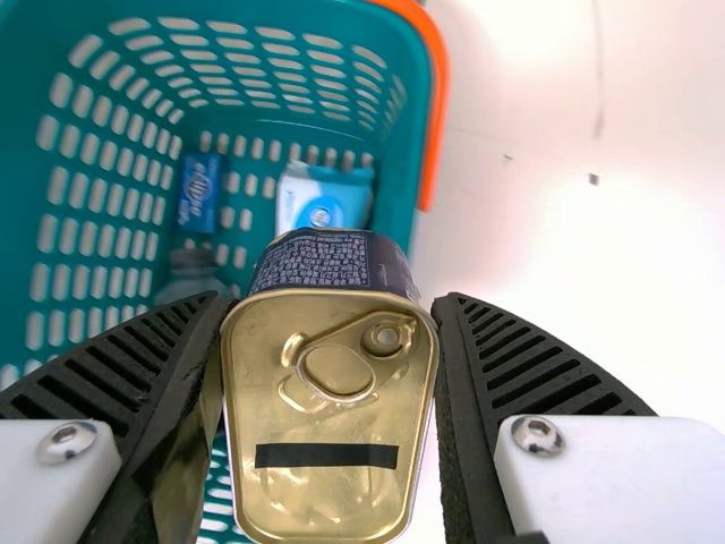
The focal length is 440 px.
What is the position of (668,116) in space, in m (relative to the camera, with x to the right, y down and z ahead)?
(0.203, -0.099, 0.290)

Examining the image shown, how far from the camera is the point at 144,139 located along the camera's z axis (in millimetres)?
378

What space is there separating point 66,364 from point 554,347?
0.098 m

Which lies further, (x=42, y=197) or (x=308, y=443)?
(x=42, y=197)

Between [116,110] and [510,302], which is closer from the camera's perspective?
[510,302]

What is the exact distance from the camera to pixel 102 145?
33.6cm

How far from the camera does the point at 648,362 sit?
0.289 meters

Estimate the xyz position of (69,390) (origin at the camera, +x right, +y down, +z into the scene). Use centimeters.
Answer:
(-5.3, 2.3, 8.0)

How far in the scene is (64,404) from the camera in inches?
2.99

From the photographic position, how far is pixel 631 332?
0.949 feet

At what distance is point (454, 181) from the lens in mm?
295

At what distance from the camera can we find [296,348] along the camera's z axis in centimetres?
11.0

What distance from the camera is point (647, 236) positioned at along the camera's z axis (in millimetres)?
290

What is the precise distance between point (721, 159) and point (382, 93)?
23.2cm

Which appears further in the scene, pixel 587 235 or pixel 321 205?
pixel 321 205

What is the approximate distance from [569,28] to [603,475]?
0.316 metres

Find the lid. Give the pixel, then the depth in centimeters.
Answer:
(329,423), 11.5 centimeters

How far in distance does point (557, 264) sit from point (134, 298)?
0.354 metres
